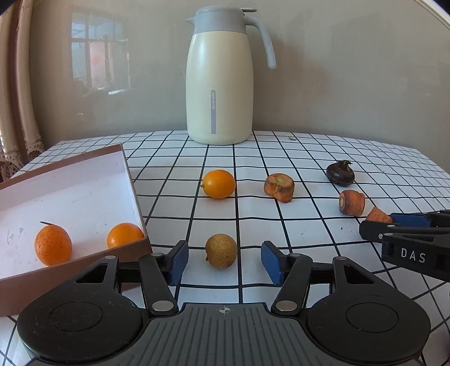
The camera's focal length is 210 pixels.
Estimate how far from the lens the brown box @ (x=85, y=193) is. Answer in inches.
The camera is 9.8 in from the brown box @ (x=85, y=193).

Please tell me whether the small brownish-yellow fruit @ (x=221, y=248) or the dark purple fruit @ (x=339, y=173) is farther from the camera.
Farther: the dark purple fruit

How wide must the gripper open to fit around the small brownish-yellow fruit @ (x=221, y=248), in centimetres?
Around 2.4 cm, I'd say.

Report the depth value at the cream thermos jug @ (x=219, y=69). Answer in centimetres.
The camera is 31.8 cm from the cream thermos jug @ (x=219, y=69).

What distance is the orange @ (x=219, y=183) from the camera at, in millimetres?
Approximately 233 mm.

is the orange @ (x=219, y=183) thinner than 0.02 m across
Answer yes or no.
No

